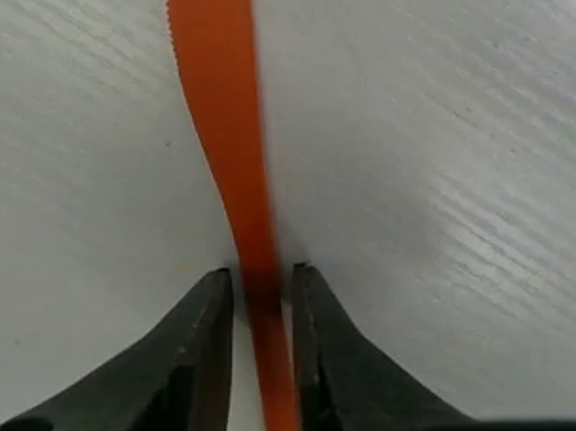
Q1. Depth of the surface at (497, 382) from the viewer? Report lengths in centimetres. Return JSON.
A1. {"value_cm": 16.0}

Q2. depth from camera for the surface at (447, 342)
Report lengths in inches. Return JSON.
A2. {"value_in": 6.2}

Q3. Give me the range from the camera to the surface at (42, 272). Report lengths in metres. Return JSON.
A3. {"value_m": 0.155}

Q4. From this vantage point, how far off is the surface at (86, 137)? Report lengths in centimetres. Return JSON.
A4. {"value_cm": 14.1}

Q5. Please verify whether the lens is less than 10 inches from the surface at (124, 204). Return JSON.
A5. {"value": true}

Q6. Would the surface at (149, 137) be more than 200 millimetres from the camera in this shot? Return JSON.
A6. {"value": false}

